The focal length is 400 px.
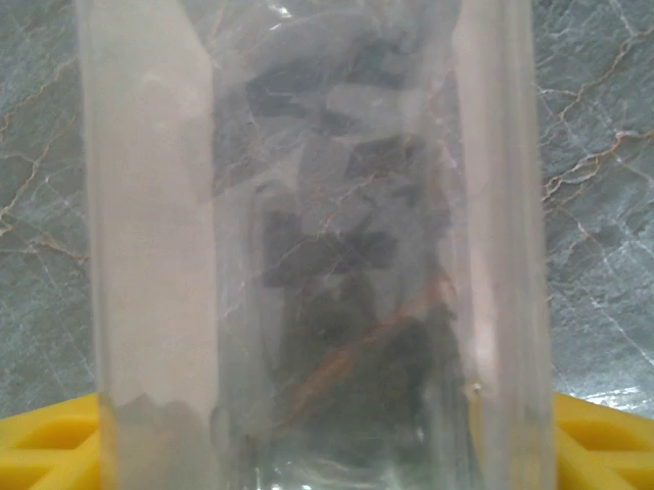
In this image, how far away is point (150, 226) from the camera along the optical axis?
107 millimetres

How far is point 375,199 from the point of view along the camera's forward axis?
0.10 metres

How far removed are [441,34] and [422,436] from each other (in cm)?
9.9

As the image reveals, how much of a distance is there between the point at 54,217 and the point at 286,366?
0.254ft

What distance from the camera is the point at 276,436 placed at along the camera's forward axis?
104 millimetres

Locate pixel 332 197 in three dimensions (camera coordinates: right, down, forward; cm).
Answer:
(0.3, -1.2, 10.2)

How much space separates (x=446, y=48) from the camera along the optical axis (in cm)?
9.7

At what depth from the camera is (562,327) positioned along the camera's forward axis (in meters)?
0.10

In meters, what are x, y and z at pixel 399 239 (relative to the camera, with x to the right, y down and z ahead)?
(0.019, -0.002, 0.100)

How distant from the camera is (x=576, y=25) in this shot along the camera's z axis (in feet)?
0.30

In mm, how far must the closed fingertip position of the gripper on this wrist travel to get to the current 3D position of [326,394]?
10

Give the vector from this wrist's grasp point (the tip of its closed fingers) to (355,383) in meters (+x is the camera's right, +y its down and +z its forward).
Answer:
(0.007, 0.000, 0.008)

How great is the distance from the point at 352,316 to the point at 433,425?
0.03 meters

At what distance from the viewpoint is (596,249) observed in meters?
0.09

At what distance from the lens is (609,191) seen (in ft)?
0.30

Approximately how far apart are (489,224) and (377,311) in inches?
1.36

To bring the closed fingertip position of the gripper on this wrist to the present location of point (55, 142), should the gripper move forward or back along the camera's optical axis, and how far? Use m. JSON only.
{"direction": "forward", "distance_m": 0.018}

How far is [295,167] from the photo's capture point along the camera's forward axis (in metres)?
0.10

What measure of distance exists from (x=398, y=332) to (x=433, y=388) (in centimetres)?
1.6

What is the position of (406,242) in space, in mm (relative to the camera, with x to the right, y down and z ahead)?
(21, -1, 99)

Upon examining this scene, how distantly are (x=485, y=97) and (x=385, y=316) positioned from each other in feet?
0.19

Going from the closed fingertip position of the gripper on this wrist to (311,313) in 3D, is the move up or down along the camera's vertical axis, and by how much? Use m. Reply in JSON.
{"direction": "up", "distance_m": 0.017}
